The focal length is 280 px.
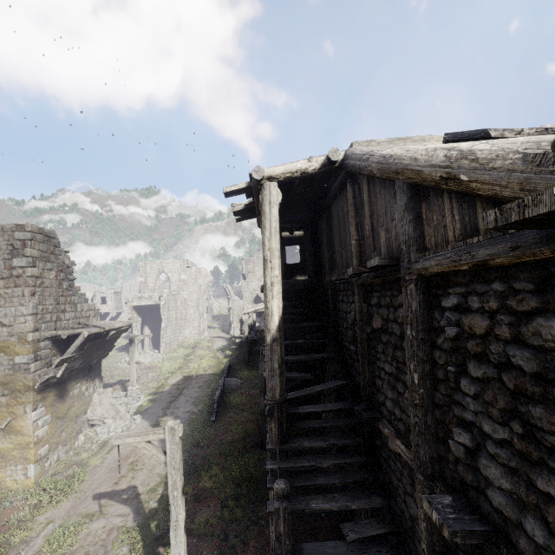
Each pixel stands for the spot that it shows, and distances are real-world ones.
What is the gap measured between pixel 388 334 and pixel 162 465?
492 inches

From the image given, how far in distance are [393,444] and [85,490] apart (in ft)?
41.4

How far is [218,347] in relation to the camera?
29.8m

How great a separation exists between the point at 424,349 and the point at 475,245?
5.28 ft

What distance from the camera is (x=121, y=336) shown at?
4788cm

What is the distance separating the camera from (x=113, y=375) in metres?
25.2

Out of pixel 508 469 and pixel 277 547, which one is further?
pixel 277 547

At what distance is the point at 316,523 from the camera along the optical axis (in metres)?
8.88

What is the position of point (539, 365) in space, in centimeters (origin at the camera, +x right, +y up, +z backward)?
(213, -72, -226)

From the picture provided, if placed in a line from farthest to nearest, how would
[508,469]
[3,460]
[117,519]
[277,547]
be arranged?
[3,460], [117,519], [277,547], [508,469]

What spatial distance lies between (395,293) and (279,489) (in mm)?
3874

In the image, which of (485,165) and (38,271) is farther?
(38,271)

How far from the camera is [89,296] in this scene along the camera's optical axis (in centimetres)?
3612

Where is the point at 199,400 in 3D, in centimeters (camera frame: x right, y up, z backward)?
(-526, -831, -1880)

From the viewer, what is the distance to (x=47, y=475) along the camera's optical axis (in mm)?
12172

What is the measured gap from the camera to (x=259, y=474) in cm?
1121

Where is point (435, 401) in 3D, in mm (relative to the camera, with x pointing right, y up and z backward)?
(2076, -1621, -3641)

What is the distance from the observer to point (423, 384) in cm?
375

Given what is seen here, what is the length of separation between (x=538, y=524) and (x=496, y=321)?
5.47ft

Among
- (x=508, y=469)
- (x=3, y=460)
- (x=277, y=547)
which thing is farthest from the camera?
(x=3, y=460)

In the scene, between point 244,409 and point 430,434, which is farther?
point 244,409

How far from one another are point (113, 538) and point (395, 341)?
11066 mm

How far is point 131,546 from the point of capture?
28.0 ft
